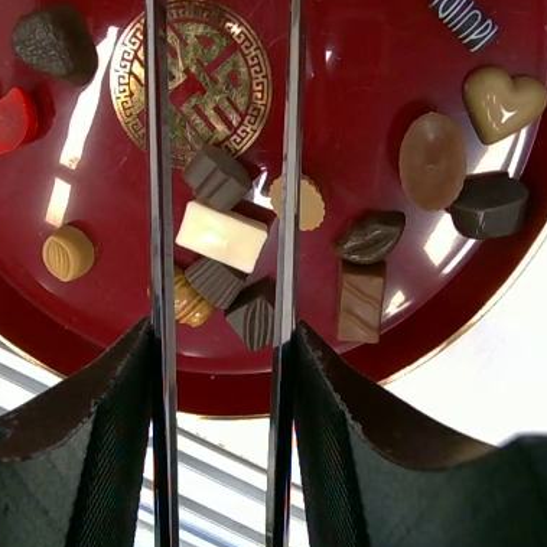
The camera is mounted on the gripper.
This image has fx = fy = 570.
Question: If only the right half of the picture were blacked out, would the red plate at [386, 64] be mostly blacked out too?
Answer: yes

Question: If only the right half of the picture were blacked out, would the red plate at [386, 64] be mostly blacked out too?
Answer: yes

